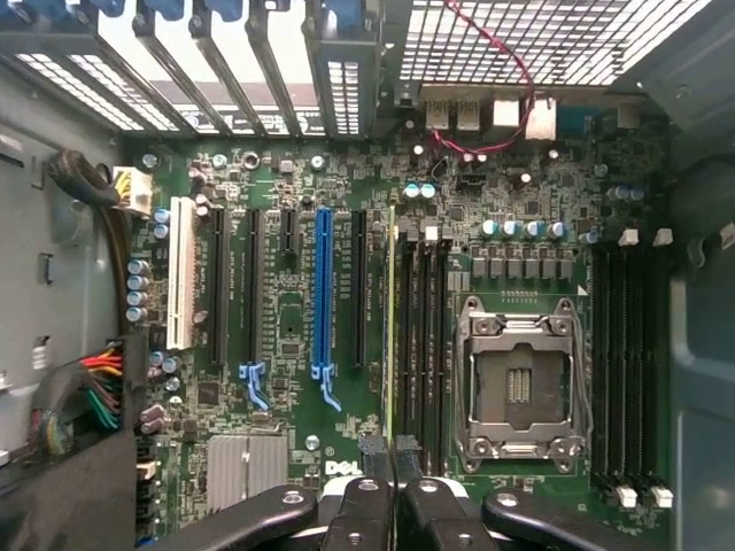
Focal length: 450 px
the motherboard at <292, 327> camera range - 266 mm
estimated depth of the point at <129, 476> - 231 mm
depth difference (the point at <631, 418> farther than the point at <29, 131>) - 68 mm
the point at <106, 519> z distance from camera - 211 mm
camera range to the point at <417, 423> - 262 mm
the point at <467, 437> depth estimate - 262 mm
